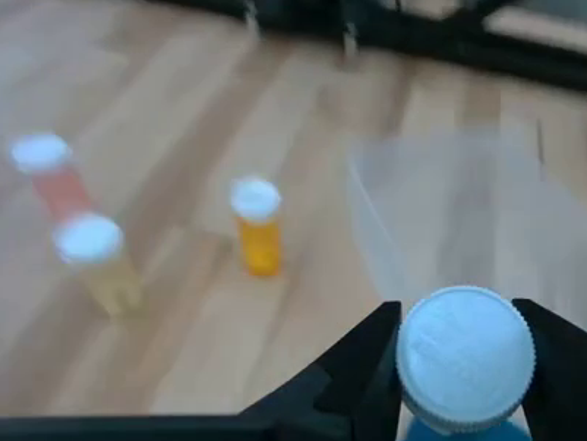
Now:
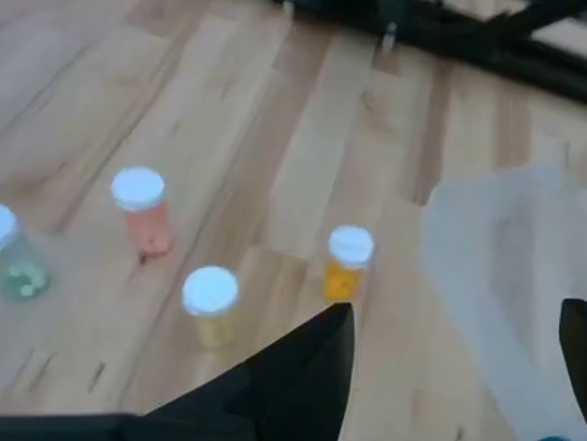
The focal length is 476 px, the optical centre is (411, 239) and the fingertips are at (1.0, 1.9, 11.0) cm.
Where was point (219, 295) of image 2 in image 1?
[97, 242]
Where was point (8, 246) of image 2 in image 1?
out of view
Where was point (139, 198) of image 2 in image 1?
[38, 161]
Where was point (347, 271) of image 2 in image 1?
[254, 229]
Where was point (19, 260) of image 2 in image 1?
out of view
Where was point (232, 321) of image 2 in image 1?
[140, 288]
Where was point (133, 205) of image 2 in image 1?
[32, 169]
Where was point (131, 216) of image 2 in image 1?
[35, 183]
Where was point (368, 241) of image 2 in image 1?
[274, 194]
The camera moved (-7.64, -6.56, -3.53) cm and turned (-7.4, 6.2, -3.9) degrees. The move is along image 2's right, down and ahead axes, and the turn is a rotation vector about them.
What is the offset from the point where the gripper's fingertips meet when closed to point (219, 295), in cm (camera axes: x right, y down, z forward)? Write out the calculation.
In image 1: (97, 242)
Lens distortion: small
Corrected for the turn = (97, 242) rotated by (7.4, -6.2, 3.9) degrees = (16, 152)
Shift in x = 16 - 219 = -203 px
Pixels from centre = 16 - 411 = -395 px
Depth = (focal length * move right - pixels from centre * move ahead) / shift = (476 * (-7.64) - (-395) * (-3.53)) / (-203) = (-3636.64 - 1394.35) / (-203) = -5030.99 / (-203) = 24.8 cm
Right of the camera = (x - centre x) * depth / focal length = (219 - 411) * 24.8 / 476 = -10.0 cm
Down from the camera = (y - centre y) * depth / focal length = (295 - 239) * 24.8 / 476 = 2.9 cm
Offset = (right, down, depth) - fingertips = (-10.0, 2.9, 24.8) - (1.0, 1.9, 11.0) = (-11.0, 1.0, 13.8) cm
Between the fingers? no
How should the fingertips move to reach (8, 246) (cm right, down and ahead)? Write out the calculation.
In image 1: out of view, so can't triangulate
Depth by eye: about 23.5 cm
Right of the camera: about -20.2 cm
Down from the camera: about 0.4 cm
Offset = (right, down, depth) - fingertips = (-20.2, 0.4, 23.5) - (1.0, 1.9, 11.0) = (-21.2, -1.5, 12.5) cm
Between the fingers? no
